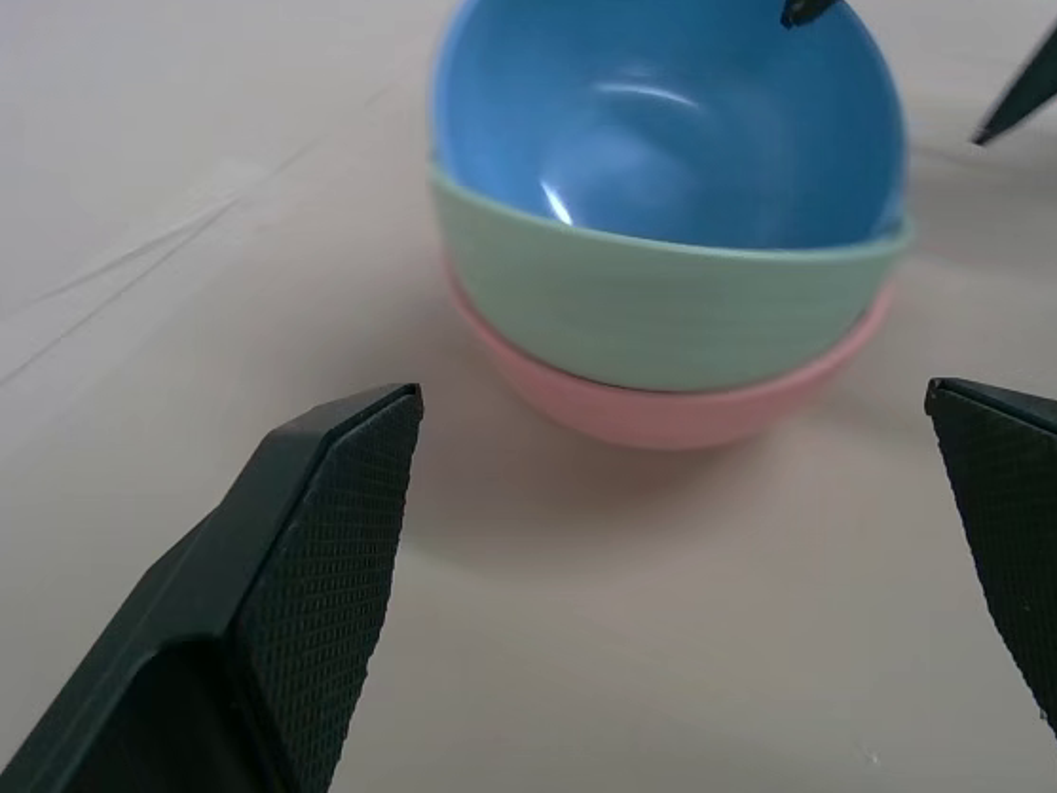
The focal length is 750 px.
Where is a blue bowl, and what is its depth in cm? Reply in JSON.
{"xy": [627, 90], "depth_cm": 26.0}
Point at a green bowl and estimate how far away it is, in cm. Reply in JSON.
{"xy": [617, 310], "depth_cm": 16.8}
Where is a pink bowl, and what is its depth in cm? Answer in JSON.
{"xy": [668, 422], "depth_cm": 19.4}
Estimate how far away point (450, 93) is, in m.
0.207
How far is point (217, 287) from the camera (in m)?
0.305
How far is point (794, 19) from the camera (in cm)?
21.8
